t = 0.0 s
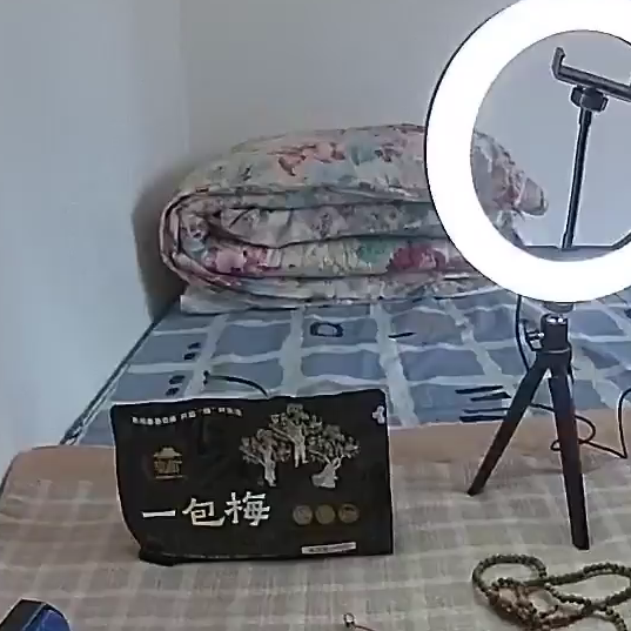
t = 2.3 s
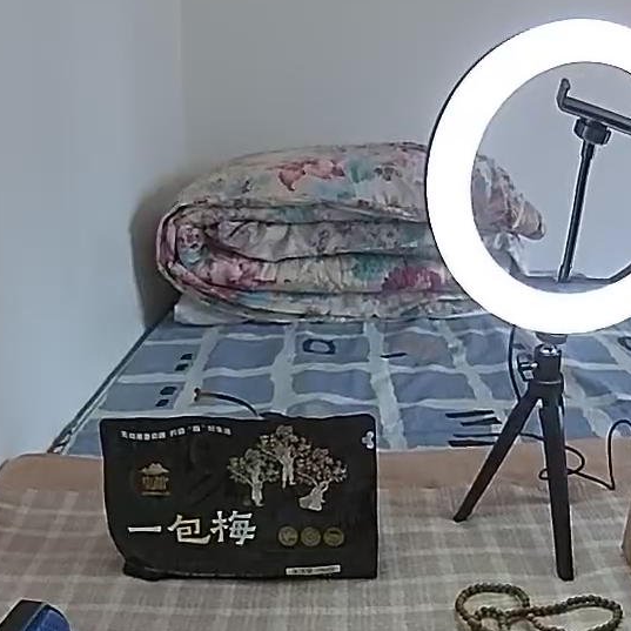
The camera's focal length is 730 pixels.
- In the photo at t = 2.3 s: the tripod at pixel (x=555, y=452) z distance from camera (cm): 63.2
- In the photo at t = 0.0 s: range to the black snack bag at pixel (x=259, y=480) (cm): 61.3
